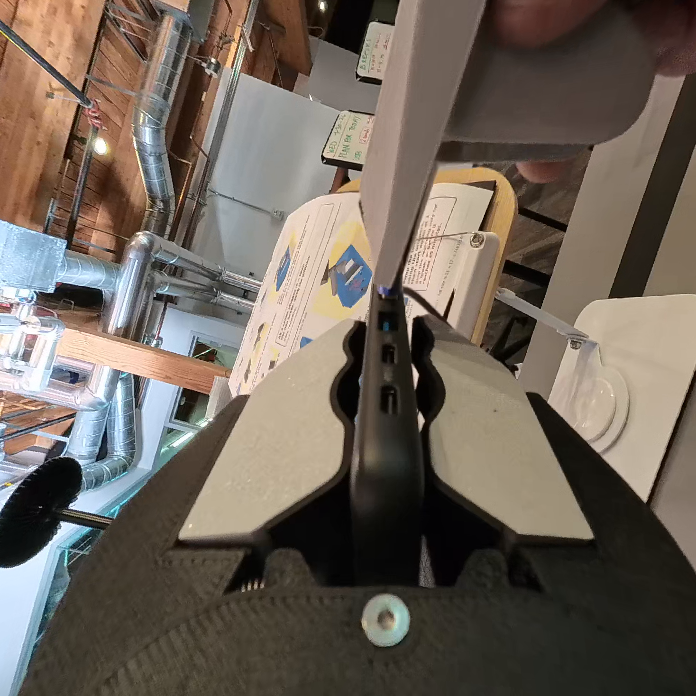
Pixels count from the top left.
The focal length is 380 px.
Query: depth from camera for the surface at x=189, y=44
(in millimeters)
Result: 3021 mm
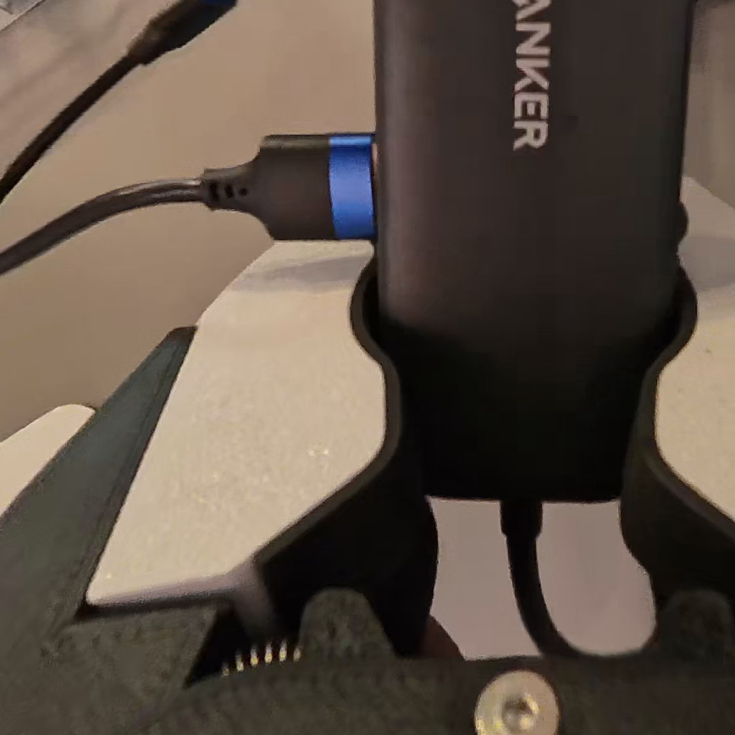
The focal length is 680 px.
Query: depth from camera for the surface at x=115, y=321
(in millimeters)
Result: 407 mm
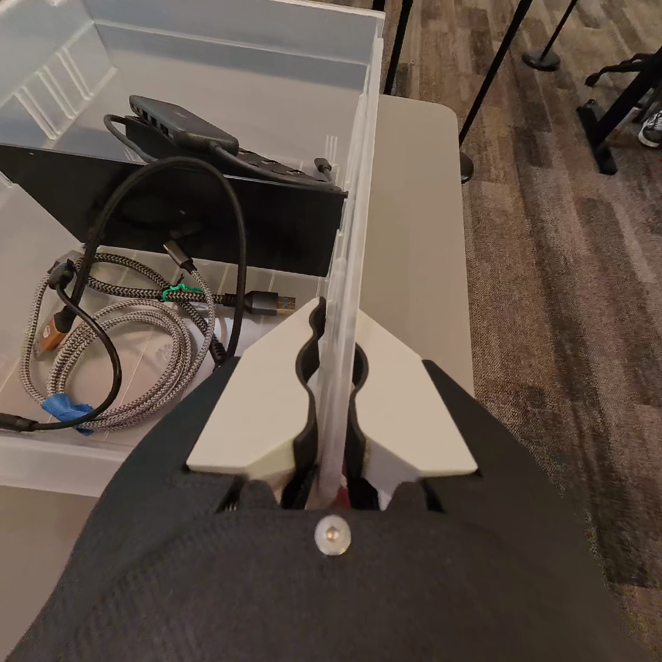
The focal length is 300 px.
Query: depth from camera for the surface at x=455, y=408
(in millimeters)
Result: 78 mm
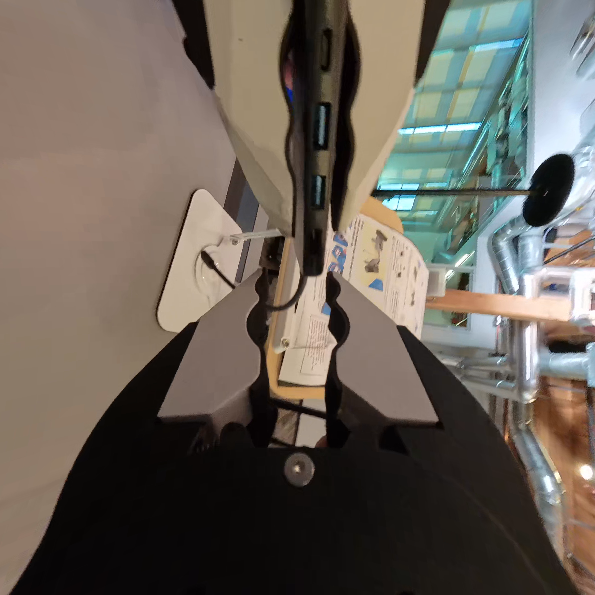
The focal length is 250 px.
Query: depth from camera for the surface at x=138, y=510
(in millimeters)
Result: 44 mm
